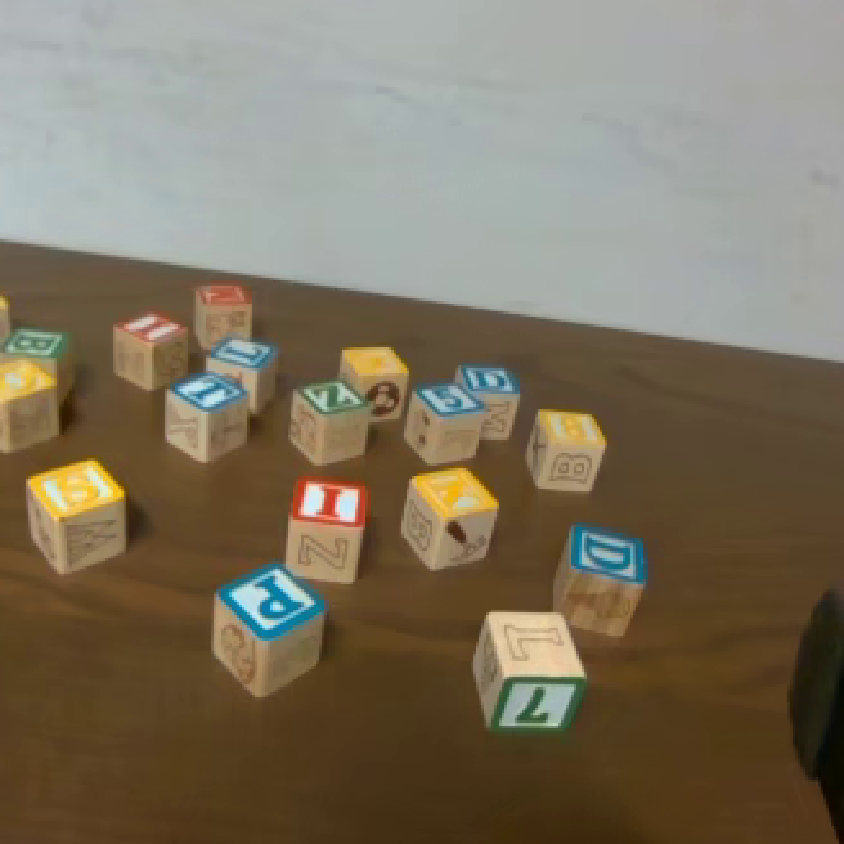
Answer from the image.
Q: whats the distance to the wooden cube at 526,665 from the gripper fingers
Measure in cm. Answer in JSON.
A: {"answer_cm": 20.5}
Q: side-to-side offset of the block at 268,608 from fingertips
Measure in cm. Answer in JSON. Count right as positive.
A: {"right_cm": -3.5}
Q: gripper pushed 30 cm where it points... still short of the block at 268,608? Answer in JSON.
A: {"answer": false}
